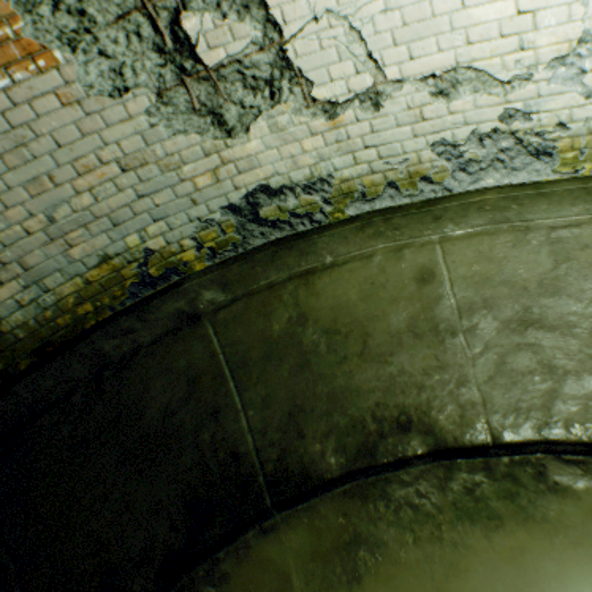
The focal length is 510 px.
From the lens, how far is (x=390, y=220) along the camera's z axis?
3.38 meters

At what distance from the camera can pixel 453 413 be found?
2749 millimetres

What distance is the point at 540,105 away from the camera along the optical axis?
2738mm

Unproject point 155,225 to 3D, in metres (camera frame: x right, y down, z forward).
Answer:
(-0.90, -0.47, 3.41)

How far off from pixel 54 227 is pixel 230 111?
1.26 meters

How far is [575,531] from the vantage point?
2237 millimetres

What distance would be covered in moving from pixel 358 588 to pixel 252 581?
0.56 metres

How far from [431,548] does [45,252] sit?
9.03ft

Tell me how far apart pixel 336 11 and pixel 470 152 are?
1.16 metres

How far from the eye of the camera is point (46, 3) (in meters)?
2.58

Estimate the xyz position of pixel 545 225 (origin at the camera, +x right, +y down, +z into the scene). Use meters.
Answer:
(1.60, -0.45, 3.09)

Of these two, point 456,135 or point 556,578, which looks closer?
point 556,578

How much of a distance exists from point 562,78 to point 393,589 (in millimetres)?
2756

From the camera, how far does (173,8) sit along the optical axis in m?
2.68

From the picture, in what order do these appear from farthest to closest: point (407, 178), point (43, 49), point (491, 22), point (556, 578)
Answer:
point (407, 178), point (43, 49), point (491, 22), point (556, 578)

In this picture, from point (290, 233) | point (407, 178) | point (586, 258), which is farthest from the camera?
point (290, 233)

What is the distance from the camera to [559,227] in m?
3.03

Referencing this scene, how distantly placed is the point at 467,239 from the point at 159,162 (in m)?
2.02

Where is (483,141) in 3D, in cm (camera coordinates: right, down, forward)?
(116, -96, 299)

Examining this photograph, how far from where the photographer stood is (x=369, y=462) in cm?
274

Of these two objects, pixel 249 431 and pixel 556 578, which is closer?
pixel 556 578

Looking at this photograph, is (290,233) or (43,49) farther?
(290,233)

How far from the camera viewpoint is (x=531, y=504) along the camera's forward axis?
7.85ft
